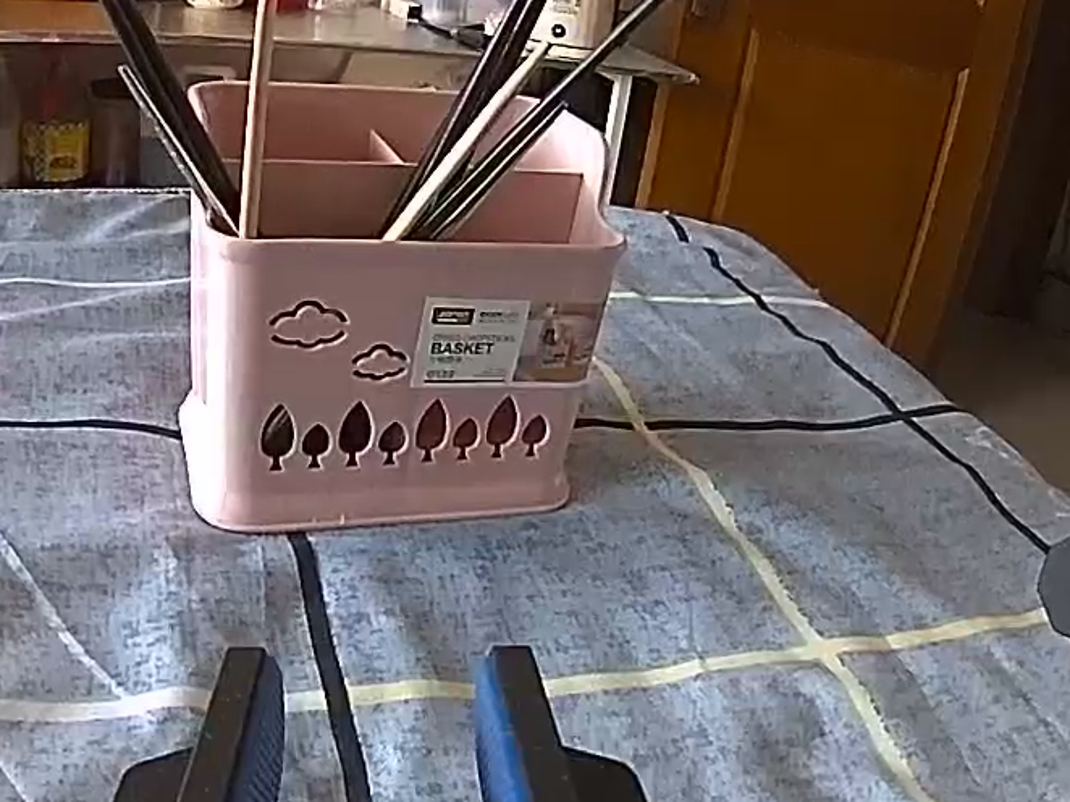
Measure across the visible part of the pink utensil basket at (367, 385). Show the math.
Physical size ~ 14.4 cm
Edges: (192, 301), (598, 327)
Size in the image = sqrt((598 - 192)**2 + (327 - 301)**2) = 407 px
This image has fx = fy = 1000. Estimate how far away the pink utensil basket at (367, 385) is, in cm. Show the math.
Depth = focal length * physical size / size in the image = 1000 * 14.4 / 407 = 35.4 cm
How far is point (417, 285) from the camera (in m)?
0.327
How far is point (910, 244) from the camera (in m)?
1.757
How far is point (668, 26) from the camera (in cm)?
146.1
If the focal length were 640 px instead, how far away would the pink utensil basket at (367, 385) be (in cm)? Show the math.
Depth = focal length * physical size / size in the image = 640 * 14.4 / 407 = 22.6 cm
